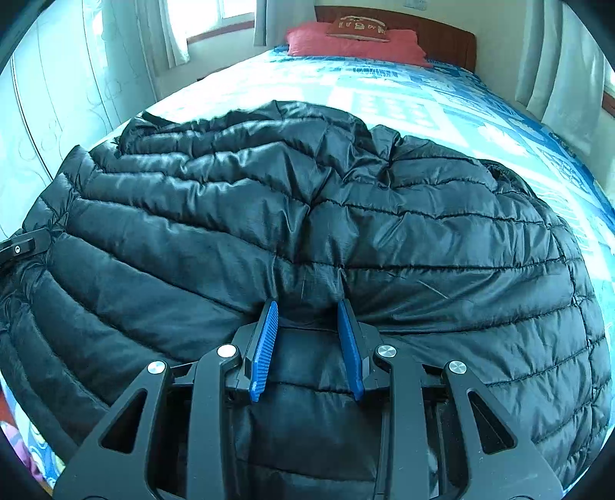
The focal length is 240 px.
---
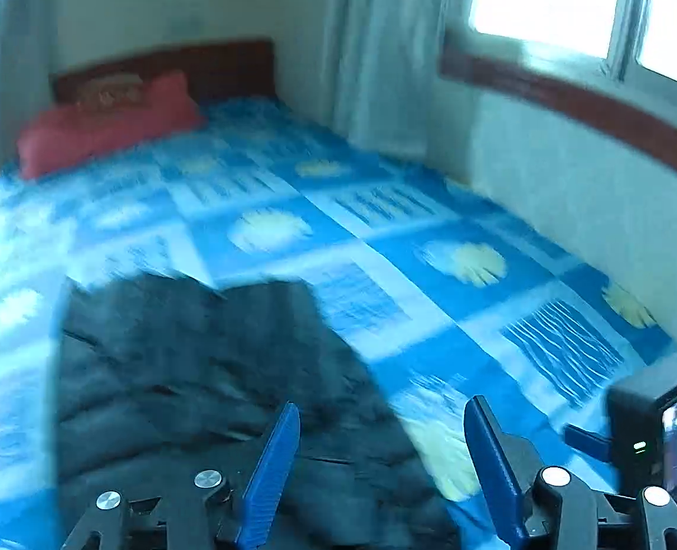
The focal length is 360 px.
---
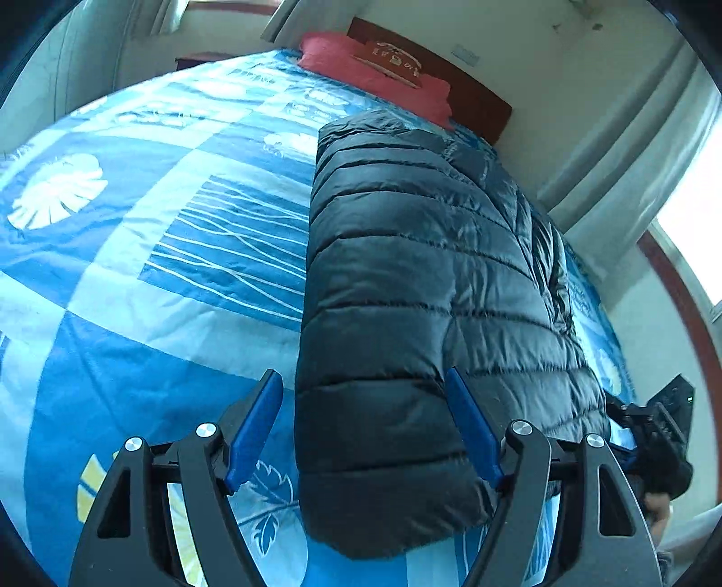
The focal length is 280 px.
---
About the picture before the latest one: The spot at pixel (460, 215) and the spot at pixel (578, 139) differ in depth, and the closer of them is the spot at pixel (578, 139).
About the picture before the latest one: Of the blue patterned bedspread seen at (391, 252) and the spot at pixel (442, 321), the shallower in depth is the spot at pixel (442, 321).
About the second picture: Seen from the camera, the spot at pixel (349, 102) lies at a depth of 35.8 in.
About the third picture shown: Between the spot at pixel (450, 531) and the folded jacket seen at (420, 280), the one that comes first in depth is the spot at pixel (450, 531).
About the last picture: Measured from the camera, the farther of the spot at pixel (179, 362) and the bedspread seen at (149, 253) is the bedspread seen at (149, 253).
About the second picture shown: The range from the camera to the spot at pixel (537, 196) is 26.0 in.
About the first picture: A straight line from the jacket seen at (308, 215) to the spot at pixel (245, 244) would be 1.6 in long.
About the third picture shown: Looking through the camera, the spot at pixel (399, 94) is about 39.0 in away.
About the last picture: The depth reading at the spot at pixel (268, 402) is 3.8 in.
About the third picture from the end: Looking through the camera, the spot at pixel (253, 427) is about 3.2 in away.
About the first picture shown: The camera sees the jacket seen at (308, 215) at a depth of 5.3 in.
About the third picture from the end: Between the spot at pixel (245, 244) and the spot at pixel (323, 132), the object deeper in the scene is the spot at pixel (323, 132).
